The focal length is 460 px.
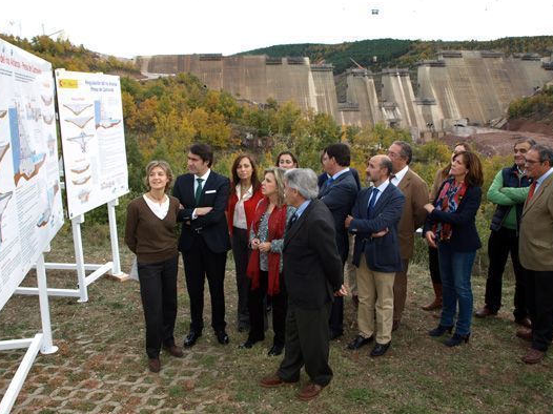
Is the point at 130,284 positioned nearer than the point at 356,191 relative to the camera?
No

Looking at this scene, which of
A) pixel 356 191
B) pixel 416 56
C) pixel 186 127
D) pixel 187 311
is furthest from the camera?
pixel 416 56

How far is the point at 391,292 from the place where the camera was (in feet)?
13.2

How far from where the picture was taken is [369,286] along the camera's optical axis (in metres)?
4.14

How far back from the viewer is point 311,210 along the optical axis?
3169 millimetres

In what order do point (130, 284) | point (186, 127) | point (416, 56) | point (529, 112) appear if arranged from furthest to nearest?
1. point (416, 56)
2. point (529, 112)
3. point (186, 127)
4. point (130, 284)

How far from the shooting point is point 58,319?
200 inches

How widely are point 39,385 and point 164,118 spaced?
21.1 meters

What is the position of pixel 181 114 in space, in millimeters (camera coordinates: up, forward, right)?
(5336, 26343, -5450)

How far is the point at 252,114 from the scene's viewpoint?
30.3 metres

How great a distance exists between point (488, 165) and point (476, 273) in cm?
1435

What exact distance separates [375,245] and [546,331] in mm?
1734

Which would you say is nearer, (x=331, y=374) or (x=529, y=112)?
(x=331, y=374)

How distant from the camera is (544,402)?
3.44m

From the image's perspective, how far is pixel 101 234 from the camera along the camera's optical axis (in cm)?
938

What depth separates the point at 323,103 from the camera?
49.6 meters

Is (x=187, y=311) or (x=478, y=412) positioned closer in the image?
(x=478, y=412)

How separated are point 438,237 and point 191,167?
2362 millimetres

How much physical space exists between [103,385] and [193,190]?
5.83 ft

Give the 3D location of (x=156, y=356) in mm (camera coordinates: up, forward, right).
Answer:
(-1285, 3955, -1031)

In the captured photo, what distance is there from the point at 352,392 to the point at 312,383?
315 millimetres

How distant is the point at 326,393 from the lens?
3516mm

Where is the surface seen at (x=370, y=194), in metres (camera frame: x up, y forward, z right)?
(0.10, 3.93, 0.81)
